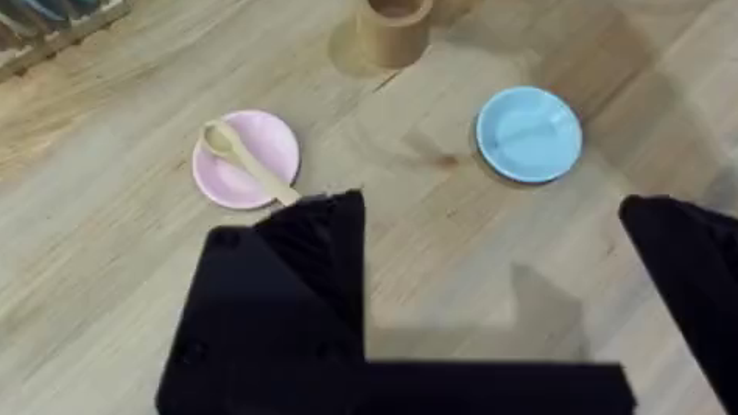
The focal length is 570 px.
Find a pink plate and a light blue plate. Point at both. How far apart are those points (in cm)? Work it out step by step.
Pink plate: at (226, 184), depth ≈ 42.0 cm
Light blue plate: at (528, 132), depth ≈ 43.7 cm
Gap across the image ≈ 23.2 cm
Depth gap = 43.7 - 42.0 = 1.7 cm
Distance = √(gap across the image² + depth gap²) = √(23.2² + 1.7²) = 23.3 cm
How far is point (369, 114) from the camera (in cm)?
44.8
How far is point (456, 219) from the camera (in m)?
0.417
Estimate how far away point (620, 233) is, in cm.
41.2
